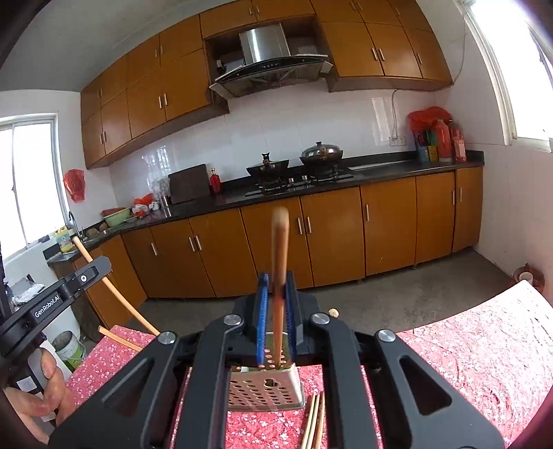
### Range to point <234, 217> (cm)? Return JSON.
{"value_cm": 136.3}

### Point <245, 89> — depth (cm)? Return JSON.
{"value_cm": 146.4}

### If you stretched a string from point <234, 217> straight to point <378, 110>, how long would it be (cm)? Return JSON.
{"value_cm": 154.1}

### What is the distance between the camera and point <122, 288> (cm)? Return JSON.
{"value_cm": 140.0}

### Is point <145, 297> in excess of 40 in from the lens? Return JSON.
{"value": true}

